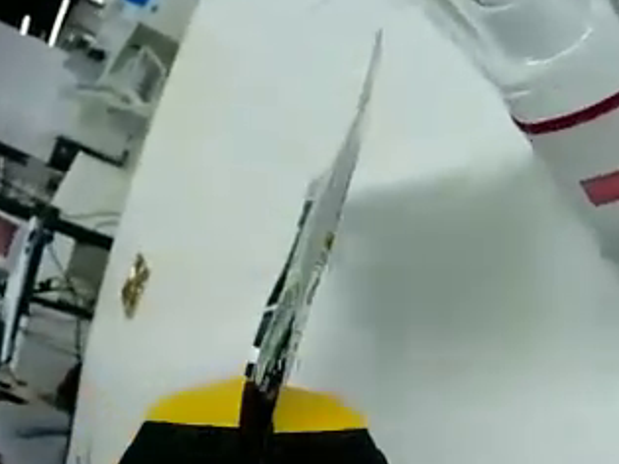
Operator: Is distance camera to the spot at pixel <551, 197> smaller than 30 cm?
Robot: yep
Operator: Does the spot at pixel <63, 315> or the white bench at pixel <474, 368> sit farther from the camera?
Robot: the spot at pixel <63, 315>
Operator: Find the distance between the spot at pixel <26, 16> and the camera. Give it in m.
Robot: around 3.716 m
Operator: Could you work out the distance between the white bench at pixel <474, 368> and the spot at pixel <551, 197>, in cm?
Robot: around 6.6 cm
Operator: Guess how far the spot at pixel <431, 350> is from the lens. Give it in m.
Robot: around 0.153 m
